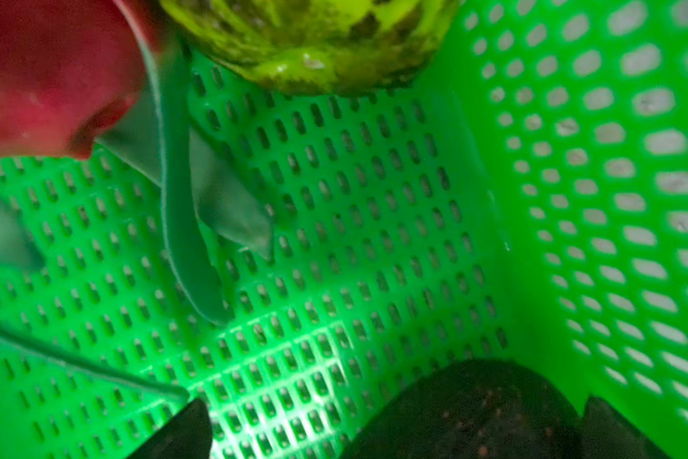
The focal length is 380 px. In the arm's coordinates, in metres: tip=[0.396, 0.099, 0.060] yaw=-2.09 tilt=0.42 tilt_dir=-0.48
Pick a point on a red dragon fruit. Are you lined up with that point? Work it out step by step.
Red dragon fruit: pixel (9, 69)
Where the gripper would land: (394, 383)
Error right in the image ≈ -0.070 m
Error up in the image ≈ 0.075 m
Image right, in the arm's axes = (cos(yaw), sin(yaw)) = (cos(-2.09), sin(-2.09)) = (-0.496, -0.868)
Image up, in the arm's axes = (-sin(yaw), cos(yaw)) = (0.868, -0.496)
Move = error right * image right + error up * image up = -0.070 * (-0.496, -0.868) + 0.075 * (0.868, -0.496) = (0.100, 0.024) m
Goal = tip + move = (0.396, 0.099) + (0.100, 0.024) = (0.496, 0.123) m
Length of the move = sqrt(0.100^2 + 0.024^2) = 0.103 m
Lined up (within 0.02 m)? 0.103 >= 0.02, so no
